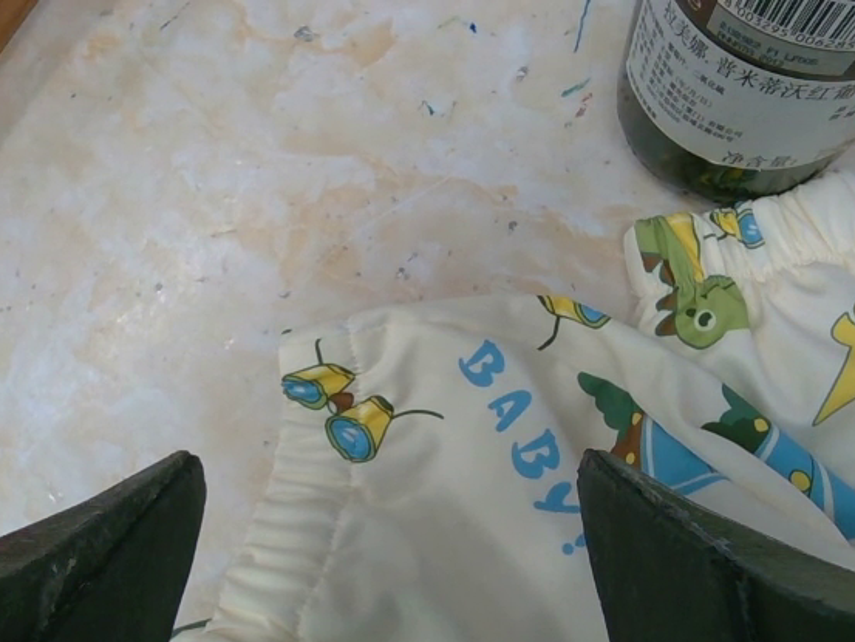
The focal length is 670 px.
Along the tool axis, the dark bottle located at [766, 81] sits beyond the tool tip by 6.4 centimetres.
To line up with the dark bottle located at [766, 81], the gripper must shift right.
